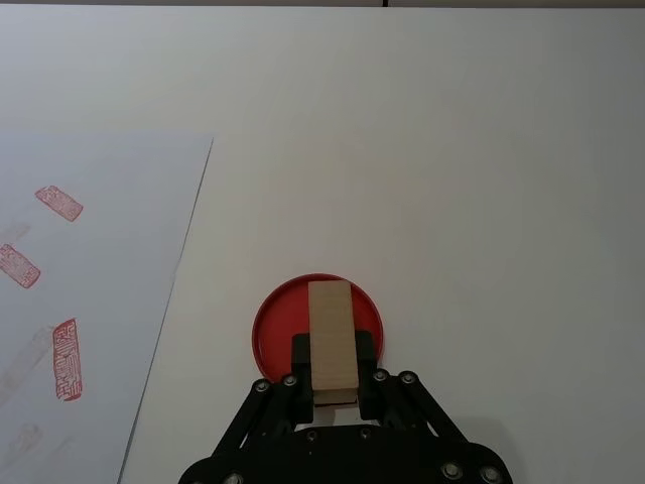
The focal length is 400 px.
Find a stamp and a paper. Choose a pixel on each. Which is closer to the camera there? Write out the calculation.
Stamp: at (66, 340), depth ≈ 20.6 cm
Paper: at (97, 206), depth ≈ 25.1 cm
Compare the depths: 20.6 < 25.1
Answer: stamp
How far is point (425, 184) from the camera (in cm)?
25.3
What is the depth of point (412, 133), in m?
0.274
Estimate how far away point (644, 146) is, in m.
0.262
